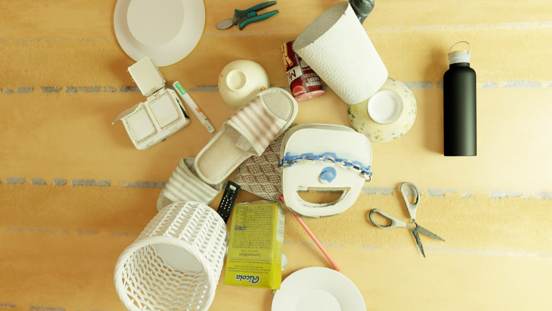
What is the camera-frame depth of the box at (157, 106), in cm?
88.9
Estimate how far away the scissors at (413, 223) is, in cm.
84.5
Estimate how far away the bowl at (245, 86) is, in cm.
86.6
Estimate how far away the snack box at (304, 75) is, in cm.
84.7
